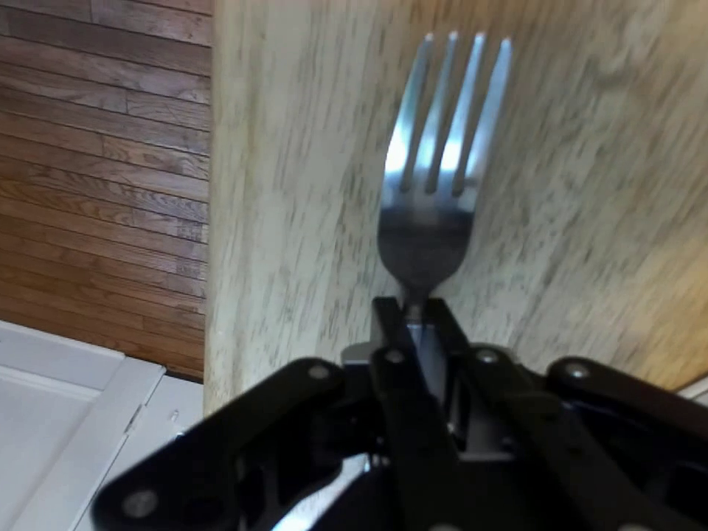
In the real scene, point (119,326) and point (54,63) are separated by 79.1 cm, point to point.
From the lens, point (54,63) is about 115.1 cm away.
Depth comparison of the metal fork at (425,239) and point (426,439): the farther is the metal fork at (425,239).
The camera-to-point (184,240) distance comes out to 138.9 cm.
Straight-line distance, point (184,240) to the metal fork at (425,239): 131.6 cm.
